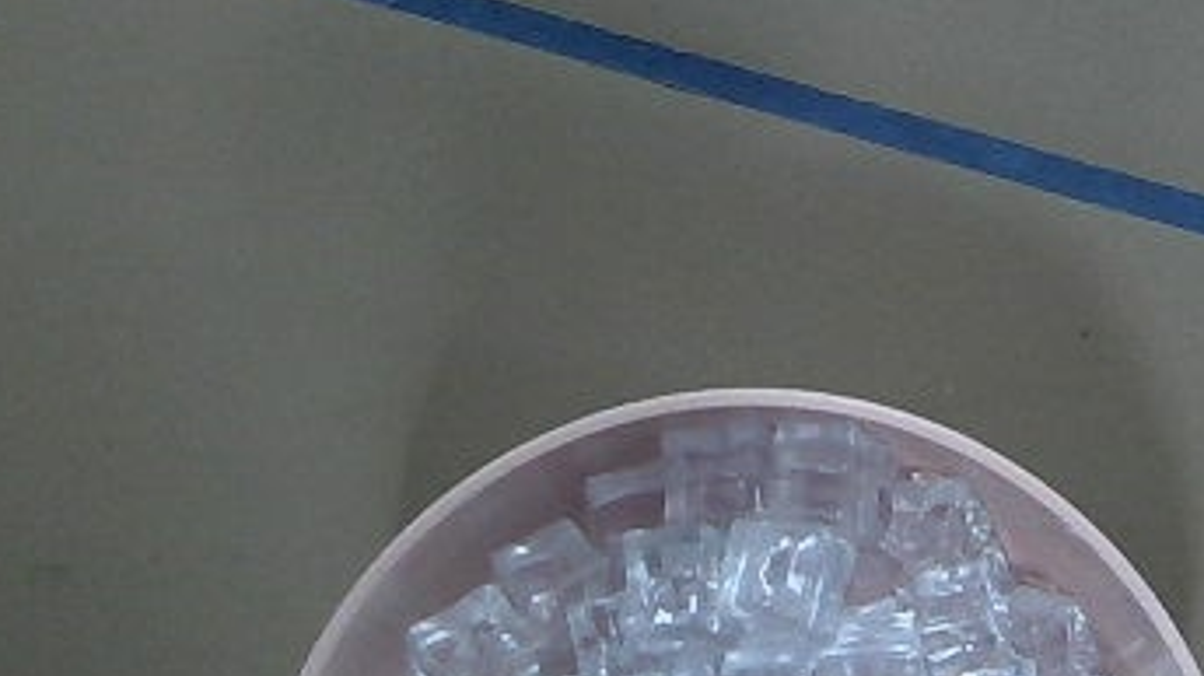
> Give me the width of the ice at <785, 576>, please. (in millimetres)
27 mm
> Find the depth of the ice at <785, 576>. (in millimetres)
359 mm
